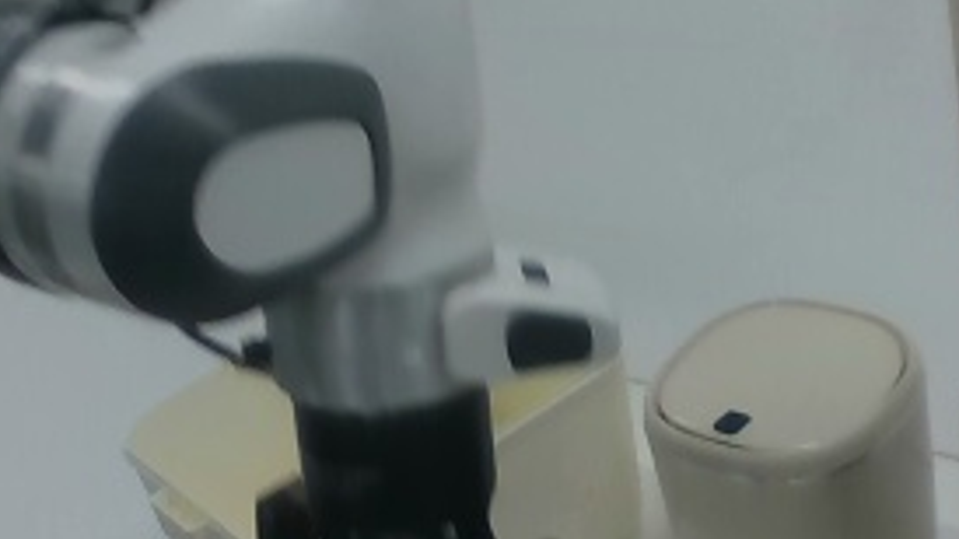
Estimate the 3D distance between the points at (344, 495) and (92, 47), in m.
0.197
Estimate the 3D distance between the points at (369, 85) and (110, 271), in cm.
10.8
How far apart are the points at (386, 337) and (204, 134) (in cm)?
12.4
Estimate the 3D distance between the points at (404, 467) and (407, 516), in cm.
2.0
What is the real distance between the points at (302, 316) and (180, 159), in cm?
11.4
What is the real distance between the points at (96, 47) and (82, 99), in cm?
2.6
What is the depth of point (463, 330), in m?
0.753
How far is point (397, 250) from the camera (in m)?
0.737
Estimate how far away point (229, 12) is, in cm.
68.1
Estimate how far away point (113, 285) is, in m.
0.667
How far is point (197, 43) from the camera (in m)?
0.670
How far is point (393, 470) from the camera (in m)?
0.773
